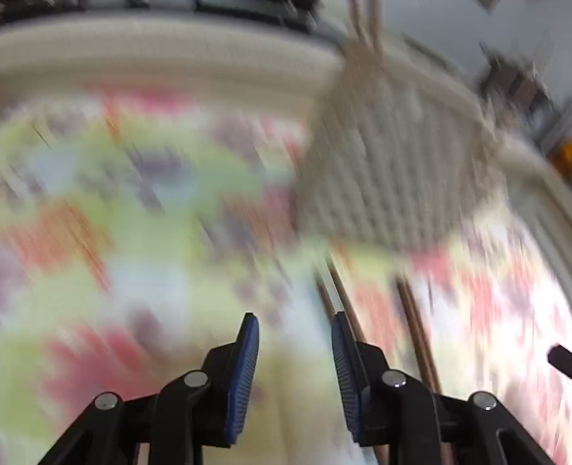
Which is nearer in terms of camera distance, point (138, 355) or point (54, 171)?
point (138, 355)

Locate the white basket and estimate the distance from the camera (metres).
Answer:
[391,169], 0.185 metres

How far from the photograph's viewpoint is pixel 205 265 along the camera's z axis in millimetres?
199

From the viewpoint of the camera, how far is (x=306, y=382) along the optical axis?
0.166 meters

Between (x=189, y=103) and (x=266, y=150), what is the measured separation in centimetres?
11.6

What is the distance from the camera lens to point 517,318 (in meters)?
0.269

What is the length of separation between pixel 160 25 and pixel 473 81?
1163 mm

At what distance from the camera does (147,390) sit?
5.30 inches

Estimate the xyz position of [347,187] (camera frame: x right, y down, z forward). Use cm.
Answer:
(4.1, -3.0, 19.7)

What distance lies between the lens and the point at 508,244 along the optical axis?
0.372 meters

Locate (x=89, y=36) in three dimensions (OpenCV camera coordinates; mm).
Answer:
(-191, -193, 204)

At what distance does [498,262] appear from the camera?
0.327 metres

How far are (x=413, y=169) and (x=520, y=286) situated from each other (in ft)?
0.940

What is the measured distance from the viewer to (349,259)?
0.244m

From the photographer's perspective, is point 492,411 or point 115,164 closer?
point 492,411

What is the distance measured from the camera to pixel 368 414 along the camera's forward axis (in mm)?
67

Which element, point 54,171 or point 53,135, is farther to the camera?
point 53,135

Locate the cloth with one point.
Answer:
(100, 229)

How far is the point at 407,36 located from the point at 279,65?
2.713 ft
